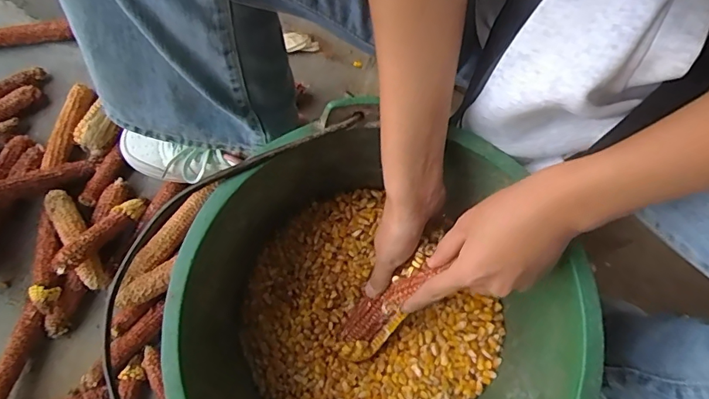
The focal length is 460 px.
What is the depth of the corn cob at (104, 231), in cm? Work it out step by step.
Opposite edges: (54, 271), (144, 199)
True size ~ 13.5 cm
Size in pixels = sqrt((144 - 54)**2 + (271 - 199)**2) = 115 px
Depth = focal length * true size / size in pixels = 460 * 13.5 / 115 = 54.0 cm
